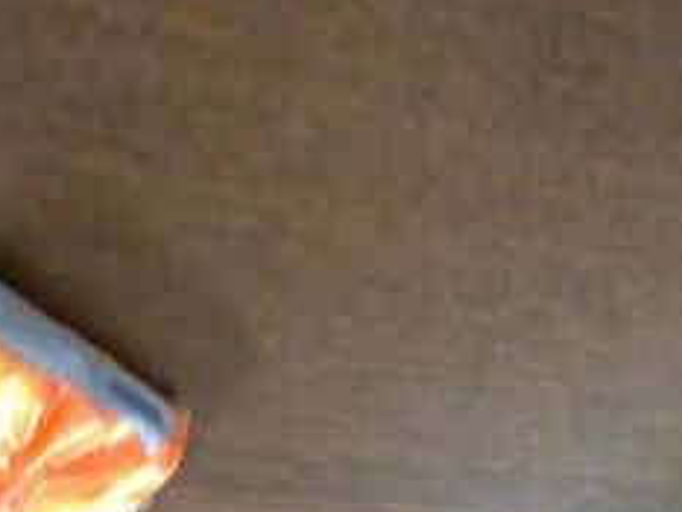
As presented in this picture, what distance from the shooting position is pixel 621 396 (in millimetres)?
210

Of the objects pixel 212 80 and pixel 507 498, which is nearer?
pixel 212 80

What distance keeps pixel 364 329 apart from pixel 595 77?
0.072 m

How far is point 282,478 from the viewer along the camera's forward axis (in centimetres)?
20.4

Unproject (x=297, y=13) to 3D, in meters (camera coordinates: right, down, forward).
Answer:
(-0.008, -0.046, 0.189)

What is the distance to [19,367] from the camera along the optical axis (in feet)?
0.553

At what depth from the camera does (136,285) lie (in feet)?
0.638

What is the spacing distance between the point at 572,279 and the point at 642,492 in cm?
5.6

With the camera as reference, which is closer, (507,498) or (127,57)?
(127,57)

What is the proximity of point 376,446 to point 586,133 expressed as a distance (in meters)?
0.081

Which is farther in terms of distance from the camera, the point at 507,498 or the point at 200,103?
the point at 507,498

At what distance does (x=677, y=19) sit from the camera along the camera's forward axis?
0.197 m

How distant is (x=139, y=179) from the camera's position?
0.191 m

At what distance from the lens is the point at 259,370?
20.0 cm

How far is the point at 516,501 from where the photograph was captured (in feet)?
0.694

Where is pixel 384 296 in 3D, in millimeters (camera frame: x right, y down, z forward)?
(10, 9, 200)

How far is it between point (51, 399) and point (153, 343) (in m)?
0.030

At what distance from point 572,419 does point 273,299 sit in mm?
72

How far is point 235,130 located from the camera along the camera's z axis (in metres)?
0.192

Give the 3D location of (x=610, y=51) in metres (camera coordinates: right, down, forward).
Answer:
(0.056, -0.043, 0.197)

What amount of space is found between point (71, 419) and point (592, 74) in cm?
12.3
